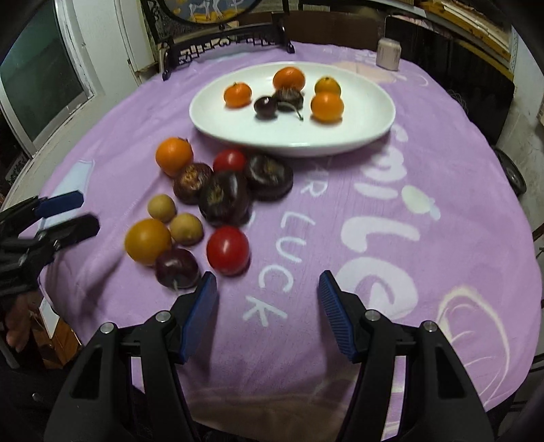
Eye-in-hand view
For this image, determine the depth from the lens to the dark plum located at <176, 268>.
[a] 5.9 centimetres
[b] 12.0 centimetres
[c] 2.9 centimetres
b

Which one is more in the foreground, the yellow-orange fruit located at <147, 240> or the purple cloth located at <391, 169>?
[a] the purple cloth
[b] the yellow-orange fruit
b

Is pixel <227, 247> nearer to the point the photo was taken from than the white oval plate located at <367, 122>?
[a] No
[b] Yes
b

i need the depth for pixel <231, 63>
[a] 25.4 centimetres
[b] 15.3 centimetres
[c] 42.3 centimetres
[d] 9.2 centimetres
c

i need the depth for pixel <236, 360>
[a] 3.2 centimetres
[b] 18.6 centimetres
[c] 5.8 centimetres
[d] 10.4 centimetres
d

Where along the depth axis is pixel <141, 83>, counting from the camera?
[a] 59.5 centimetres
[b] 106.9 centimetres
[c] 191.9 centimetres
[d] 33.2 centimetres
b

